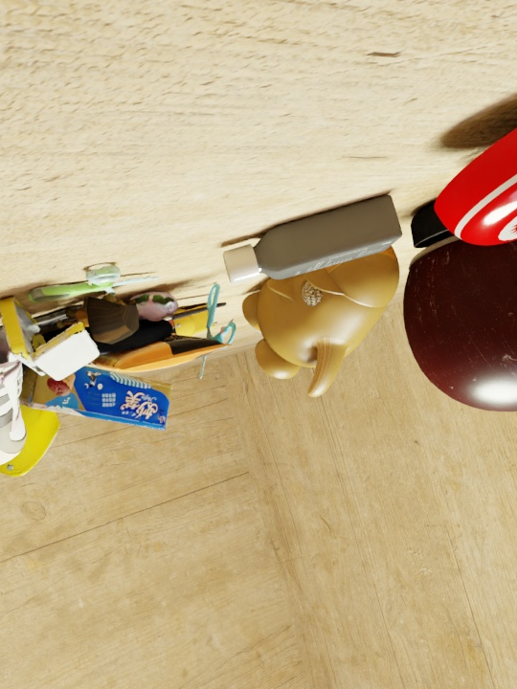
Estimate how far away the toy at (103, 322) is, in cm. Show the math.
Opposite edges: (75, 318), (139, 318)
Physical size ≈ 7.4 cm
Size in the image = 139 - 75 = 64 px
Focal length ≈ 880 px
Distance from the camera = focal length * physical size / size in the image = 880 * 7.4 / 64 = 101.8 cm
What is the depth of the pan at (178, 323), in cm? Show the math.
Opposite edges: (41, 331), (206, 327)
Physical size ≈ 22.7 cm
Size in the image = sqrt((206 - 41)^2 + (331 - 327)^2) = 165 px
Distance from the camera = focal length * physical size / size in the image = 880 * 22.7 / 165 = 121.1 cm
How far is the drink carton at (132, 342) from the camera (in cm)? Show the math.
Opposite edges: (94, 362), (173, 326)
Physical size ≈ 12.9 cm
Size in the image = sqrt((173 - 94)^2 + (362 - 326)^2) = 87 px
Distance from the camera = focal length * physical size / size in the image = 880 * 12.9 / 87 = 130.5 cm
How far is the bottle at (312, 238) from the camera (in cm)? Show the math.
Opposite edges: (225, 266), (398, 218)
Physical size ≈ 18.7 cm
Size in the image = sqrt((398 - 225)^2 + (266 - 218)^2) = 180 px
Distance from the camera = focal length * physical size / size in the image = 880 * 18.7 / 180 = 91.4 cm
